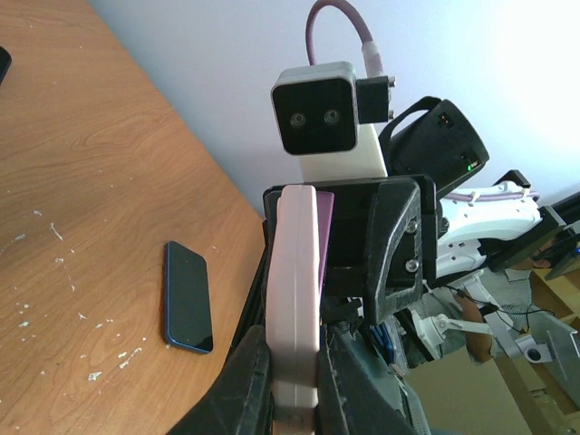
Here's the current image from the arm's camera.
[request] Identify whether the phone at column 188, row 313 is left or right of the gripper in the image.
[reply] left
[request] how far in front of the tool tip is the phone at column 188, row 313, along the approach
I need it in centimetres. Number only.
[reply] 26.9
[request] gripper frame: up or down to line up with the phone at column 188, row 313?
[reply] down
